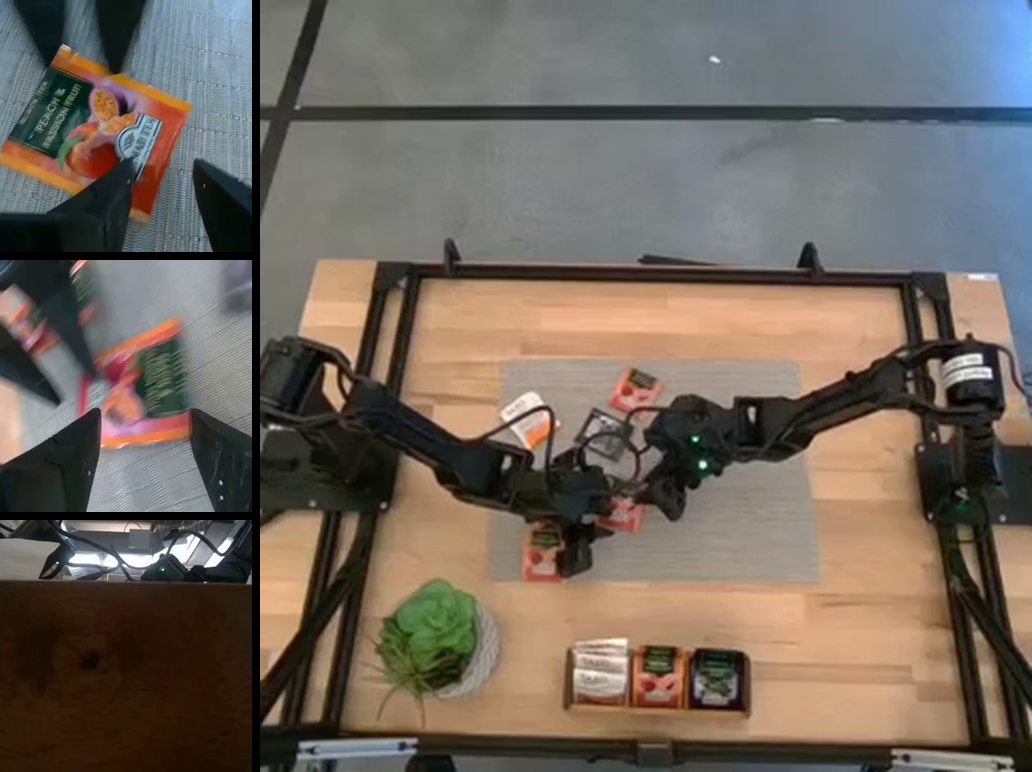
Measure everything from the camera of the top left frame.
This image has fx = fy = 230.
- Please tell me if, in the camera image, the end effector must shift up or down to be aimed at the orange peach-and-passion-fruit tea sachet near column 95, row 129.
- Up
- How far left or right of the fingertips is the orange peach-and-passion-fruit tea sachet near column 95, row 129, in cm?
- 3.3 cm to the left
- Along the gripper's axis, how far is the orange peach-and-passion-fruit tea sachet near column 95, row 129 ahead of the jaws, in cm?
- 1.8 cm
